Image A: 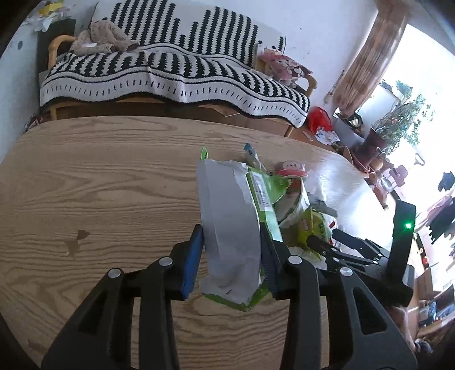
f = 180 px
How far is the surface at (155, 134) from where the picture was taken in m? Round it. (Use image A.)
~0.32 meters
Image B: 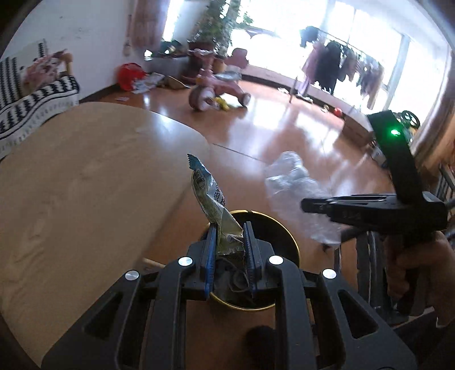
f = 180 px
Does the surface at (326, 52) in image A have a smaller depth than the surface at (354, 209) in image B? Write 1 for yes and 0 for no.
0
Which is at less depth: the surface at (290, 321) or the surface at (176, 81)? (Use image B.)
the surface at (290, 321)
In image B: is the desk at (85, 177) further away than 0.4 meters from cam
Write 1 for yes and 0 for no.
0
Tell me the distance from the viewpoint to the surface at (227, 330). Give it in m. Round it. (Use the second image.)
~0.42 meters
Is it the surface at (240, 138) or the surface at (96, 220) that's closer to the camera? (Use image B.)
the surface at (96, 220)
